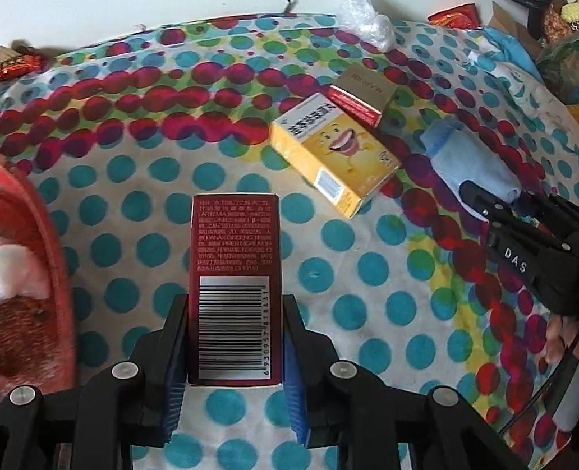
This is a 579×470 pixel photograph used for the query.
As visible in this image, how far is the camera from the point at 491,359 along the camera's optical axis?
8.70 inches

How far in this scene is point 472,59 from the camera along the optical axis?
326 mm

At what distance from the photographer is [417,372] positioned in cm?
21.2

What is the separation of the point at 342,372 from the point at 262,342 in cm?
2.7

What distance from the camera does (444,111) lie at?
30.8 centimetres

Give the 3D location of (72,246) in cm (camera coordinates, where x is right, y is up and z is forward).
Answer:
(-15.2, -1.0, 21.0)

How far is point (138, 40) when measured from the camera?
295 millimetres

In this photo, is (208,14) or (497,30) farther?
(497,30)

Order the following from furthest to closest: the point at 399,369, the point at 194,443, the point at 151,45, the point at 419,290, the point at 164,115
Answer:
the point at 151,45 > the point at 164,115 > the point at 419,290 > the point at 399,369 > the point at 194,443

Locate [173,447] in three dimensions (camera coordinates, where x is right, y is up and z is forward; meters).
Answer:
(-0.065, -0.131, 0.174)

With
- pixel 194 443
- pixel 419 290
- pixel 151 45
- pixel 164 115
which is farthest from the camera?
pixel 151 45

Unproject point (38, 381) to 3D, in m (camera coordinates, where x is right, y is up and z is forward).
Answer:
(-0.161, -0.102, 0.170)

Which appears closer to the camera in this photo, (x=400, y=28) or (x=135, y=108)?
(x=135, y=108)

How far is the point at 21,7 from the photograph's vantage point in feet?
0.694

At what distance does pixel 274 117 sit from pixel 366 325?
0.177m

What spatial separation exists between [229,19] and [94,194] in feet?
0.796

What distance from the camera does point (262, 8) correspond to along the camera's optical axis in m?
0.325

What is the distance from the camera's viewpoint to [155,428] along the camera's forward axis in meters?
0.060

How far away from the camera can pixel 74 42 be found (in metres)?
0.283

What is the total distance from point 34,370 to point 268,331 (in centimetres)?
19.0

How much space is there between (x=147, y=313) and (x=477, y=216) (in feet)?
0.864

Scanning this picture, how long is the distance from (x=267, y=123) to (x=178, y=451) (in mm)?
248

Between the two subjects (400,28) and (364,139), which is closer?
(364,139)
